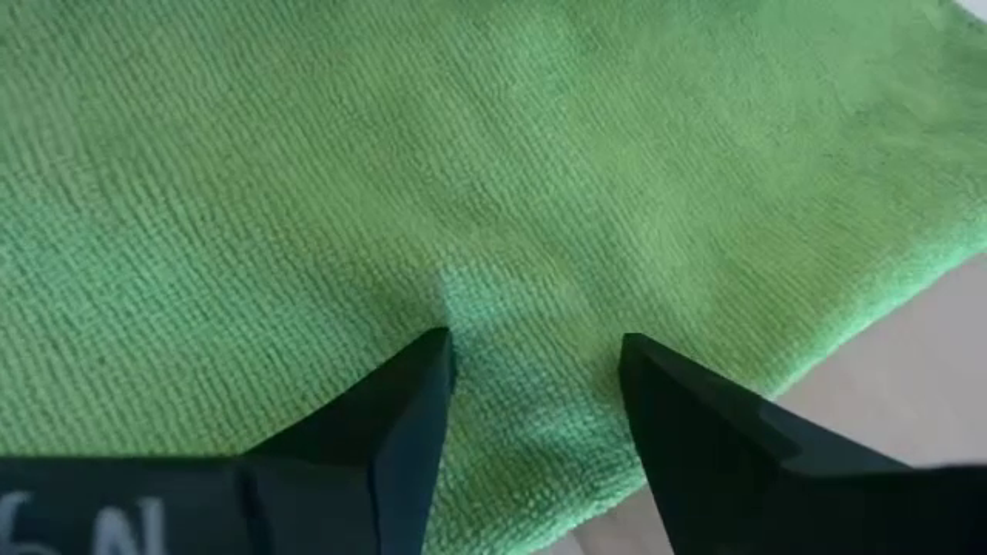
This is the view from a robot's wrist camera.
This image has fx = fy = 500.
* **the small dent seen at (463, 306) side relative to gripper (left/right):** left
* **hand-cam up/down offset from the tool axis to the small dent seen at (463, 306) (mm):** 12 up
